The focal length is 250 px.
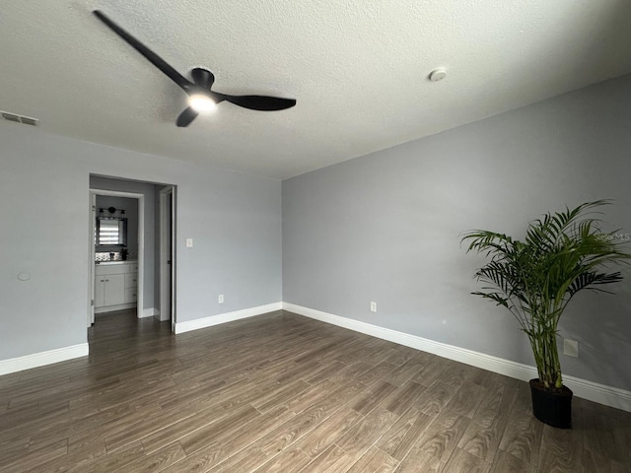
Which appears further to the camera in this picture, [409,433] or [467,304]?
[467,304]

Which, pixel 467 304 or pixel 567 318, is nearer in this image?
pixel 567 318

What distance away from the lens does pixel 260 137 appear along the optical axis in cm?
284

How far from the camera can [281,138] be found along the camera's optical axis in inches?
113

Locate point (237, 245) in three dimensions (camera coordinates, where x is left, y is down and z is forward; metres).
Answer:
(1.30, 0.16, 4.21)

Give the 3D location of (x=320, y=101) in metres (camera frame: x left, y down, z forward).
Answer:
(-0.05, -1.13, 2.13)

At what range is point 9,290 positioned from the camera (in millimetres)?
2504

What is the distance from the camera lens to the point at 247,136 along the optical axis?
2.80 metres

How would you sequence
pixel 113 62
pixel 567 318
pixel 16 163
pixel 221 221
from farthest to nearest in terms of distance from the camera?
1. pixel 221 221
2. pixel 16 163
3. pixel 567 318
4. pixel 113 62

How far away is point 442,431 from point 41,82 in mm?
3716

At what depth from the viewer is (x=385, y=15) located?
1.31 m

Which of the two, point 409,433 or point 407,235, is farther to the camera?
point 407,235

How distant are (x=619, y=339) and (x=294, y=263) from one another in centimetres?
378

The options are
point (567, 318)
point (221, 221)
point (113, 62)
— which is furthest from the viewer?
point (221, 221)

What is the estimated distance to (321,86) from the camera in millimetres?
1914

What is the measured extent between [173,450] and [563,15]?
3300 millimetres

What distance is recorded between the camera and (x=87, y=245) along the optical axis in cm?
285

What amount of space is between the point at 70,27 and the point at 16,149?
2.07 metres

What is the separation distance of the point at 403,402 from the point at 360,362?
2.34 feet

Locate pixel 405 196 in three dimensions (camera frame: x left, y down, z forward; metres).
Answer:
(-1.10, -0.49, 3.09)

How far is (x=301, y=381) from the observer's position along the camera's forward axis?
7.61 feet

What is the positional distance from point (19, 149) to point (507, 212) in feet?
15.8

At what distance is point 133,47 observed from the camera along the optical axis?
4.57 feet
